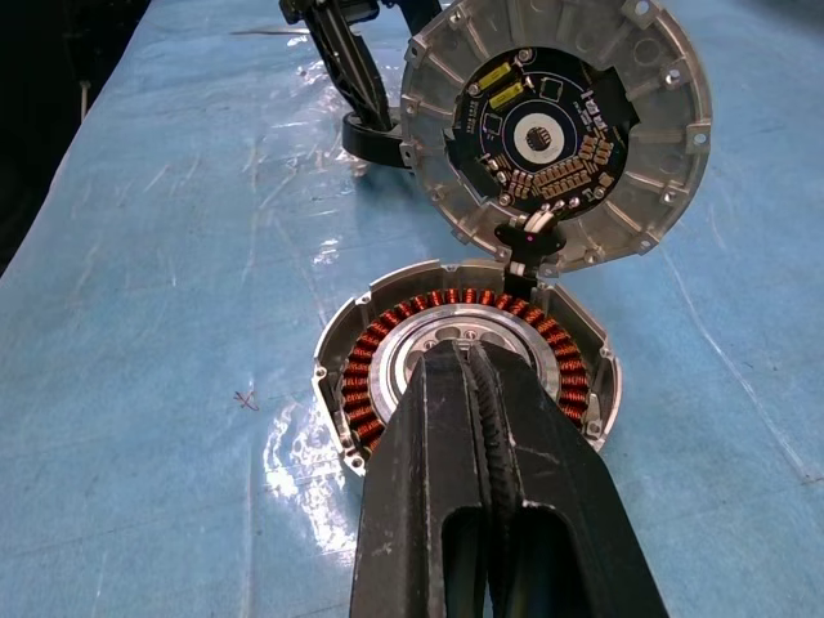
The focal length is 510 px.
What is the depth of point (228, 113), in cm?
36.9
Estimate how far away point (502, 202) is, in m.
0.173
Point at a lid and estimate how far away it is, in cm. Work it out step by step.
Position in the image: (550, 110)
Edges: (403, 137), (710, 137)
Size in pixels = 710 - 403 = 307 px
Physical size ~ 8.8 cm
Depth = focal length * physical size / size in pixels = 510 * 8.8 / 307 = 14.6 cm
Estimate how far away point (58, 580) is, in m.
0.155
